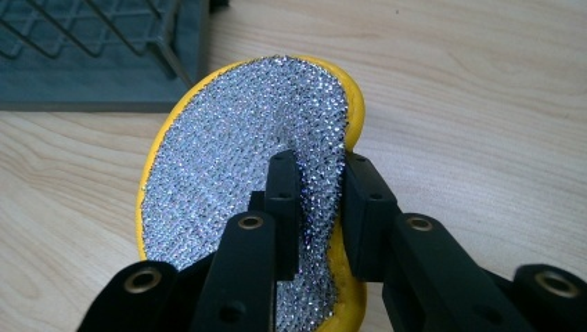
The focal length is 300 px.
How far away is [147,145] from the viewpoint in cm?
18.9

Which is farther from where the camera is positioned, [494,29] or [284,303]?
[494,29]

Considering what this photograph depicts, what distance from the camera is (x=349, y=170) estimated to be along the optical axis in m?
0.089

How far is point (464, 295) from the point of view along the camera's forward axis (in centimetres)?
5.0

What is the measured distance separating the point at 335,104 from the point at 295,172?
2.8cm

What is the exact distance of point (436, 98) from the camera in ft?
0.573

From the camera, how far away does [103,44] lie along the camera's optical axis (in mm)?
194

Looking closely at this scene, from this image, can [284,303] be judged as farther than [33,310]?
No

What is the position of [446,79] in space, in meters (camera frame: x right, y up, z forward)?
(0.091, 0.051, 0.178)

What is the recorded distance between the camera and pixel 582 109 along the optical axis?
161 mm

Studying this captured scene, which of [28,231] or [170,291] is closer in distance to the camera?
[170,291]

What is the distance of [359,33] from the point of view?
0.197m

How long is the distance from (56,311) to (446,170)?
0.739 feet

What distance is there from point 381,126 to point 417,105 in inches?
0.98

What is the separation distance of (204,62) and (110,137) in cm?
7.9

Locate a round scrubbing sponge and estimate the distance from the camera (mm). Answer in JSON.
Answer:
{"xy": [242, 172], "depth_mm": 109}

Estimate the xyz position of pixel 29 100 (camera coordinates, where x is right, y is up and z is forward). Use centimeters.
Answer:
(-17.6, 4.4, 20.0)

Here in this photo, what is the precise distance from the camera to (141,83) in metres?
0.187

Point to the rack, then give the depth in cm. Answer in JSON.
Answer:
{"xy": [104, 56], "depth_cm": 19.3}
